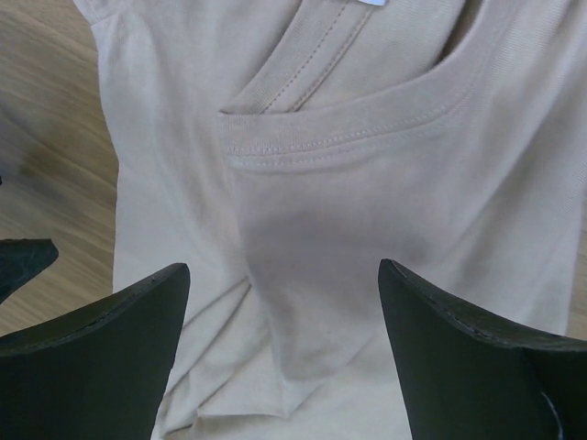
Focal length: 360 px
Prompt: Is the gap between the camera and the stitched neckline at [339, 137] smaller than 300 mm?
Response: Yes

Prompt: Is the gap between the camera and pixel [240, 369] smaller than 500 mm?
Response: Yes

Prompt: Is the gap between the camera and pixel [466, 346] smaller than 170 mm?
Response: Yes

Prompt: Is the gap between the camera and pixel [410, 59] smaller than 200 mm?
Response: Yes

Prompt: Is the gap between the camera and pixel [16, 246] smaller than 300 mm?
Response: Yes

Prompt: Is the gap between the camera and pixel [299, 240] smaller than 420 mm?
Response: Yes

